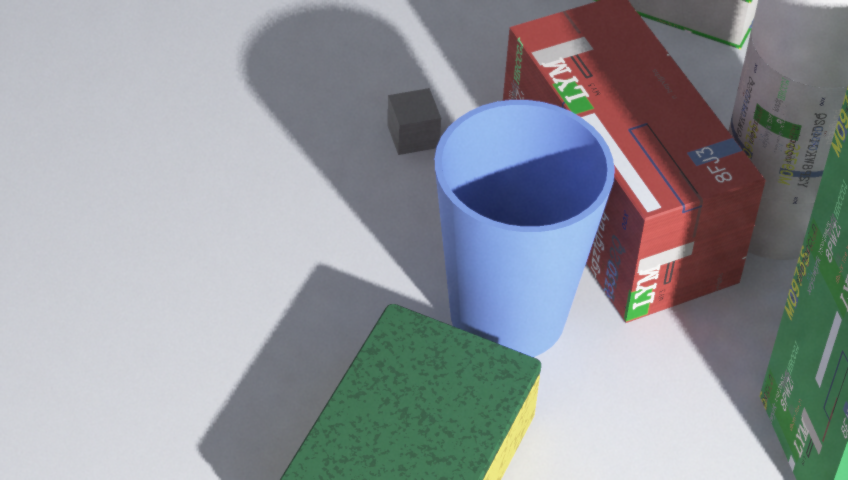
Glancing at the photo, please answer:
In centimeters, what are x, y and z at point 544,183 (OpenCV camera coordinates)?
(5.4, -2.5, 85.9)

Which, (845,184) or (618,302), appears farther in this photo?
(618,302)

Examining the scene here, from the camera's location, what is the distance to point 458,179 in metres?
0.84

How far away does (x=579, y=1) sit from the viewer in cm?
102.8

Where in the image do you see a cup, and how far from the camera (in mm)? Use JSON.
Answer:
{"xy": [524, 188], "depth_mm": 865}

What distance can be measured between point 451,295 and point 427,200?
85 millimetres

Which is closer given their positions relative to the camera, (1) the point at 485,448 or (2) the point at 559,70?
(1) the point at 485,448

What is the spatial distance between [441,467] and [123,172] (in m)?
0.25

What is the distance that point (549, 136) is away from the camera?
841mm

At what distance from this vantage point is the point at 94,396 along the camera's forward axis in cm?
85.0

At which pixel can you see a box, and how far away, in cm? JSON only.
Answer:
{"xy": [657, 152], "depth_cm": 85.7}

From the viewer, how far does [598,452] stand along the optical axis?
84.0cm

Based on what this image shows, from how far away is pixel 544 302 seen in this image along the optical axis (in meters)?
0.83

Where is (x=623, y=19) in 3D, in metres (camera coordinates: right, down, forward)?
(0.094, -0.104, 0.912)

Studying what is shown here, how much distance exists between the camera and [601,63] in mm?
892

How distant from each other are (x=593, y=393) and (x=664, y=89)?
0.14 m

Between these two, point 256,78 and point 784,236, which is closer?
point 784,236

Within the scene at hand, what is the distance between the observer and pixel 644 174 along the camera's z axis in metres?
0.85

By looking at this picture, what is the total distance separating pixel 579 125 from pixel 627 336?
111 mm
